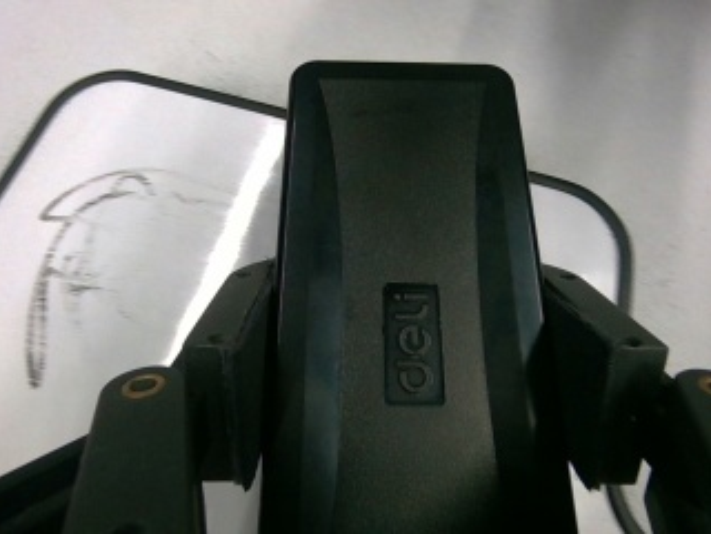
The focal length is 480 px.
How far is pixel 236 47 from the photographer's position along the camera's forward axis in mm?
149

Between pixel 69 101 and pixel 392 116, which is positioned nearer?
pixel 392 116

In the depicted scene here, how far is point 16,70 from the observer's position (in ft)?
0.479

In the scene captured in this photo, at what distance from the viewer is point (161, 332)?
0.368 ft

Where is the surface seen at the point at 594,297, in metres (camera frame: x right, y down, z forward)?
(0.039, 0.005, 0.077)

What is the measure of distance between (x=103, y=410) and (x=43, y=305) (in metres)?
0.076

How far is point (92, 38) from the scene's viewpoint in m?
0.151

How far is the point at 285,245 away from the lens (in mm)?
82

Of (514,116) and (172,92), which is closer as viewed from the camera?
(514,116)

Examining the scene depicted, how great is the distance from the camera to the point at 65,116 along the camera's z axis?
134 mm

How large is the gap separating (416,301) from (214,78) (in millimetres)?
105

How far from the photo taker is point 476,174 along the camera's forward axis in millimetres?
88

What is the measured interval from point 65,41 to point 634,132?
0.573 ft

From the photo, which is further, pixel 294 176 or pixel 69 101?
pixel 69 101

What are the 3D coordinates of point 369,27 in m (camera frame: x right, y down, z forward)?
(0.005, -0.076, 0.153)

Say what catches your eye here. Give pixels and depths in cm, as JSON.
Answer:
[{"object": "eraser", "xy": [403, 301], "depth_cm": 7.8}]

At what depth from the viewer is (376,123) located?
0.091 m

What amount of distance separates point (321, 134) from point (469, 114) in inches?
1.13
